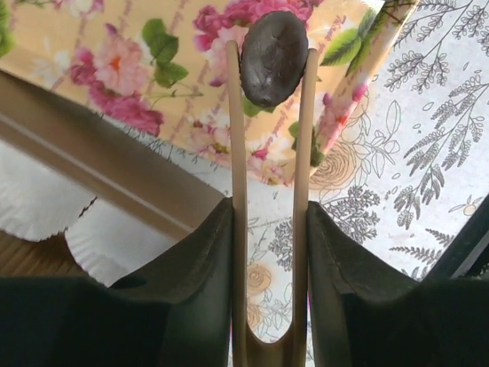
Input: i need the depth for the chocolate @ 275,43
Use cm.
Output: About 13 cm
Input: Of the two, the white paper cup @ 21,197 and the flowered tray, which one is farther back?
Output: The white paper cup
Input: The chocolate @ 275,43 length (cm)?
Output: About 3 cm
